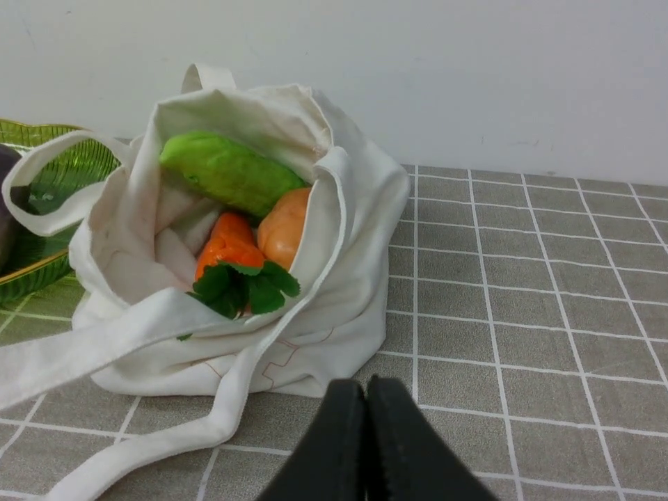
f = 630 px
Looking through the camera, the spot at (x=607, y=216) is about 21.6 inches away.
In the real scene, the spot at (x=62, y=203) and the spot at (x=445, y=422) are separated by 11.6 inches, point to point.
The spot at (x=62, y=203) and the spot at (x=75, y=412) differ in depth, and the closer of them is the spot at (x=75, y=412).
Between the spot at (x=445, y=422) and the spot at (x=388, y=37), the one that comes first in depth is the spot at (x=445, y=422).
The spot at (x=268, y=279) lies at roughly 13.1 inches from the camera.
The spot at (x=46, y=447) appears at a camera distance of 12.8 inches.
